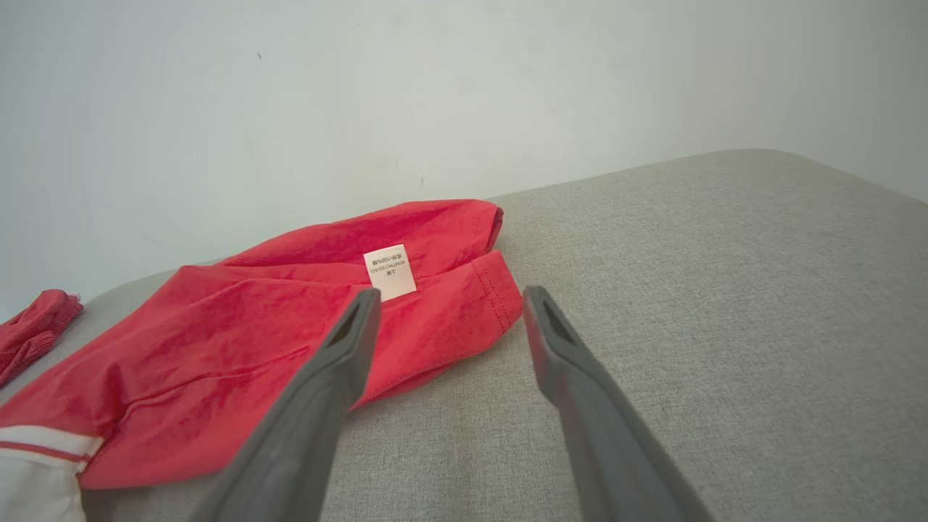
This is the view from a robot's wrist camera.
I want to know how far the garment at (159, 396) is from the camera. (in centimeters)
about 21.0 centimetres
Judging by the image, how wide do you think the small white rectangular sewn-in label is? (in centimeters)
about 2.9 centimetres
How much distance separates the camera from the small white rectangular sewn-in label? (in centimeters)
about 24.0 centimetres
